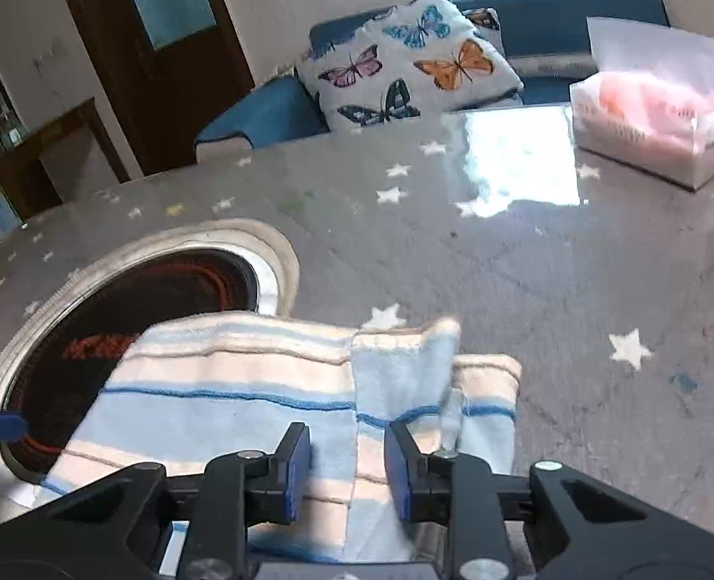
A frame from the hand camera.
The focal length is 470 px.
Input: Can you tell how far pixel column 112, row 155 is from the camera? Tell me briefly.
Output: Along the camera's viewing axis, pixel column 112, row 155 is 238.6 cm out.
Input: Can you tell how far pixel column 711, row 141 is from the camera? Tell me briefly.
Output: Along the camera's viewing axis, pixel column 711, row 141 is 24.8 cm out.
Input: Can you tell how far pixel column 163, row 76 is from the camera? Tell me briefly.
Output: Along the camera's viewing axis, pixel column 163, row 76 is 222.4 cm out.
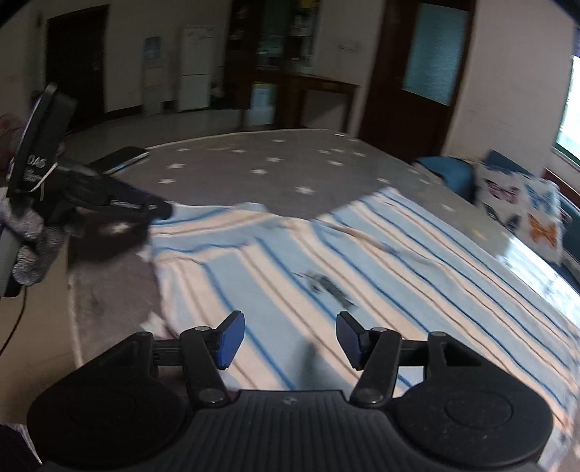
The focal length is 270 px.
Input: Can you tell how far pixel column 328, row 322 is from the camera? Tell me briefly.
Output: Along the camera's viewing axis, pixel column 328, row 322 is 21.4 cm out.
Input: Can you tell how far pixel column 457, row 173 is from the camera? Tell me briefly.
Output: Along the camera's viewing axis, pixel column 457, row 173 is 117.1 cm out.
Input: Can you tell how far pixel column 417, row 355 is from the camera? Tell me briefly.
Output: Along the camera's viewing axis, pixel column 417, row 355 is 8.4 cm out.
